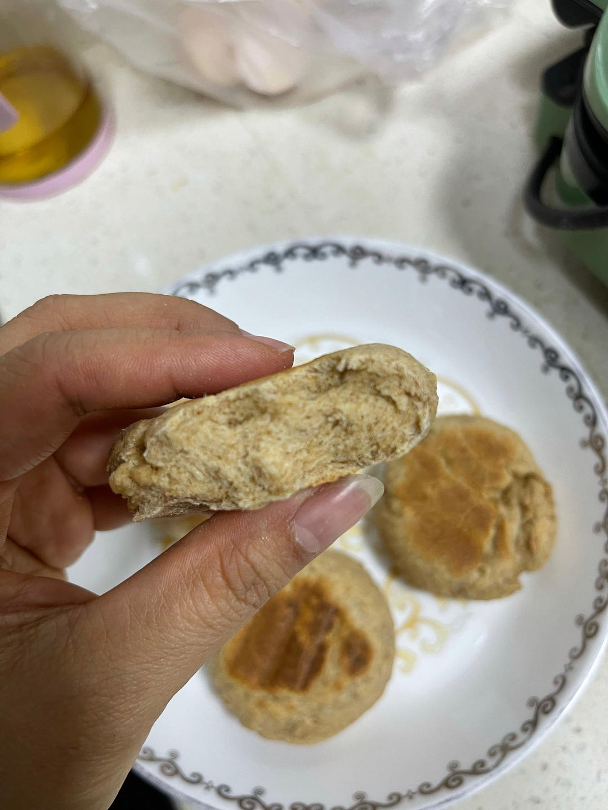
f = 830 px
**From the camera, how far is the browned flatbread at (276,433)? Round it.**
about 18 centimeters

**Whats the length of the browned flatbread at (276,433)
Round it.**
about 7 centimeters

